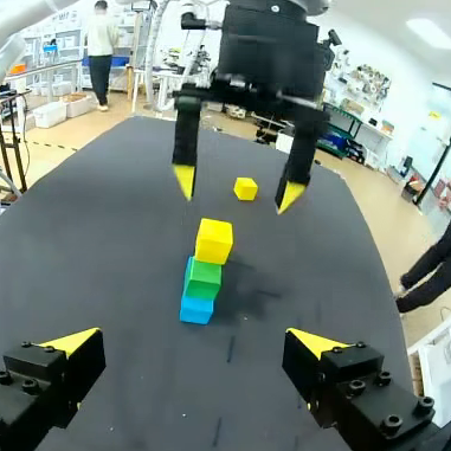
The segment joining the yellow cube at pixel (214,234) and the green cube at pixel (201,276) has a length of 4.0 cm.
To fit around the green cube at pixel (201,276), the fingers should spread 3.5 cm.
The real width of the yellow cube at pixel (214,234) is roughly 3.3 cm.
